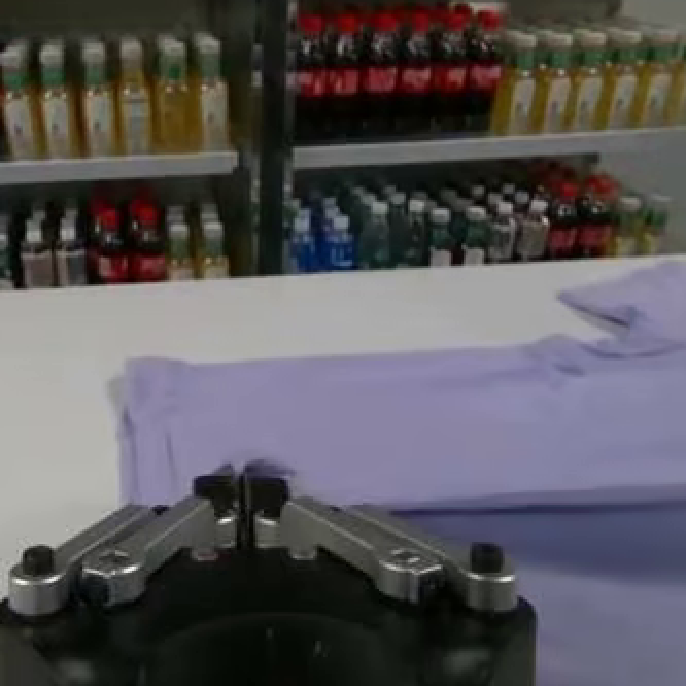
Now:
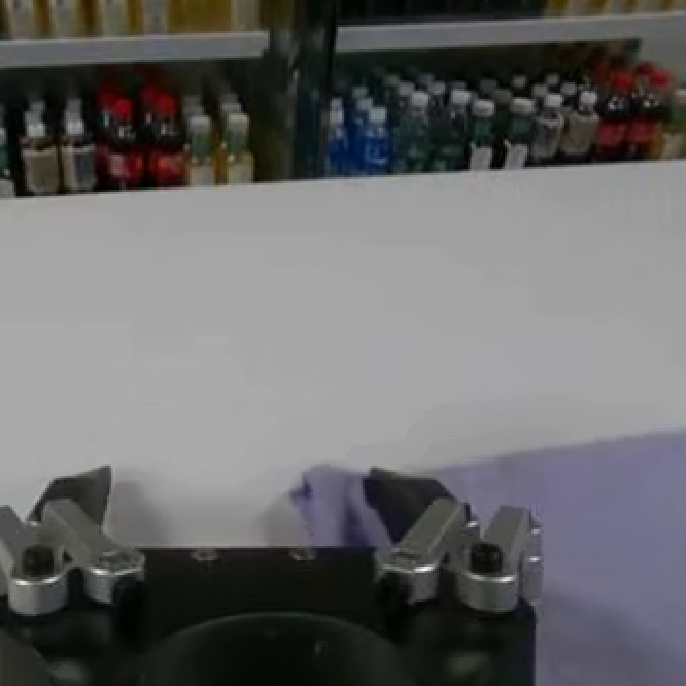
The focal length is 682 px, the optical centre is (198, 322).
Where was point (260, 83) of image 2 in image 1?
[234, 195]
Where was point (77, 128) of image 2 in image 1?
[69, 235]
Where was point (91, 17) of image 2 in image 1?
[83, 142]
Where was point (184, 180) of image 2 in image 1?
[166, 279]
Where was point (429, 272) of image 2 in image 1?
[242, 349]
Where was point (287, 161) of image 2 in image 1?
[255, 263]
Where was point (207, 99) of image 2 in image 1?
[189, 209]
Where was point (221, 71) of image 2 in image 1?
[206, 184]
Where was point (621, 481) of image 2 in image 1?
[305, 490]
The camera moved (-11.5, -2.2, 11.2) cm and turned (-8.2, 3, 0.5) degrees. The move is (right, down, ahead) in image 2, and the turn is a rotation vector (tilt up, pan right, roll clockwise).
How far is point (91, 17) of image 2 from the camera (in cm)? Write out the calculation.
Match in image 1: (83, 142)
Lens distortion: small
Corrected for the turn = (83, 142) rotated by (8.2, -3, -0.5) degrees = (37, 31)
Disparity in x = 37 - 91 = -54 px
Pixels from centre = 37 - 198 = -161 px
Depth = (focal length * move right - pixels from centre * move ahead) / disparity = (682 * (-11.5) - (-161) * 11.2) / (-54) = (-7843 - (-1803.2)) / (-54) = -6039.8 / (-54) = 111.8 cm
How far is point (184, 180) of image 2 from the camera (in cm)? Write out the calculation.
Match in image 1: (166, 279)
Lens distortion: small
Corrected for the turn = (166, 279) rotated by (8.2, -3, -0.5) degrees = (128, 179)
Disparity in x = 128 - 184 = -56 px
Pixels from centre = 128 - 198 = -70 px
Depth = (focal length * move right - pixels from centre * move ahead) / disparity = (682 * (-11.5) - (-70) * 11.2) / (-56) = (-7843 - (-784)) / (-56) = -7059 / (-56) = 126.1 cm
